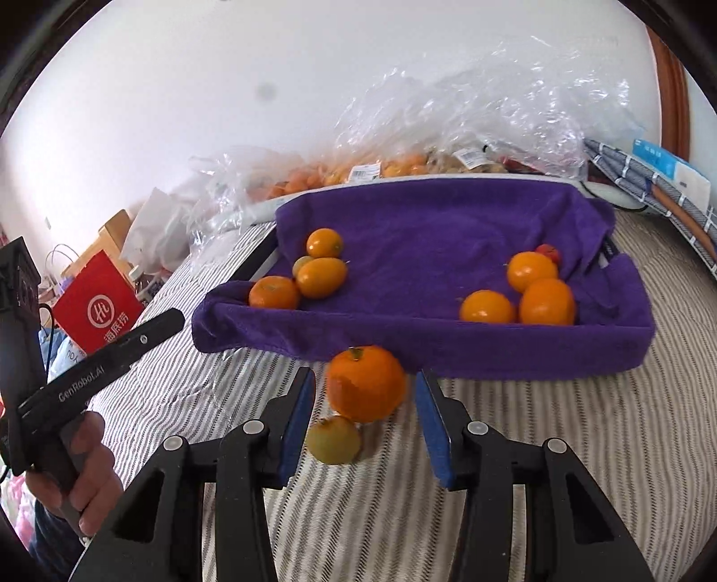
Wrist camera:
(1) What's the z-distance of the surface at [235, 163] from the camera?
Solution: about 316 millimetres
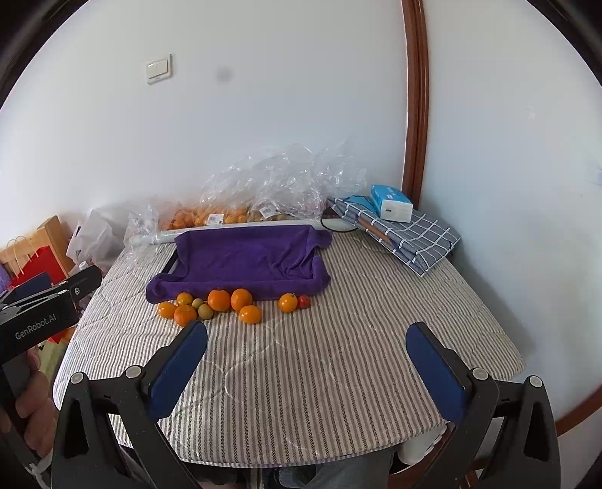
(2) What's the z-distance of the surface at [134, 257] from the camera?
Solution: about 492 millimetres
